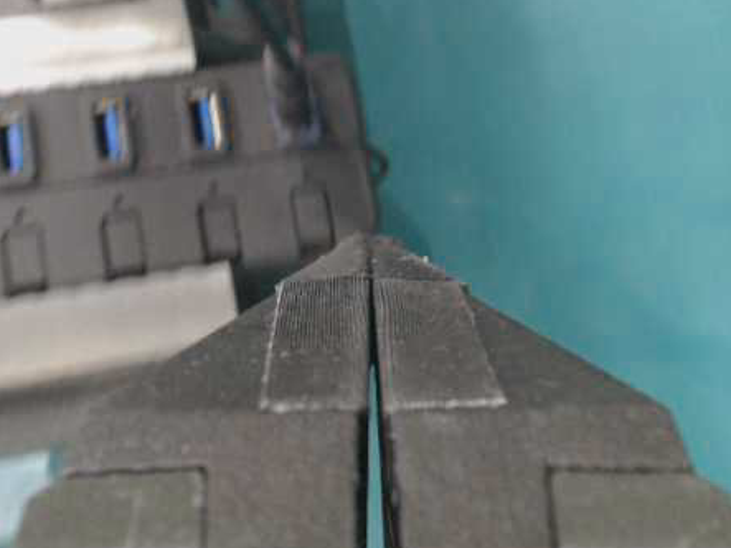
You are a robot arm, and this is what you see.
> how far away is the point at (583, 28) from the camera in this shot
~31.1 cm
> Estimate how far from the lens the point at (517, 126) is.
~30.3 cm
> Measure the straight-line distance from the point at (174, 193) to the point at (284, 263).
~2.8 cm
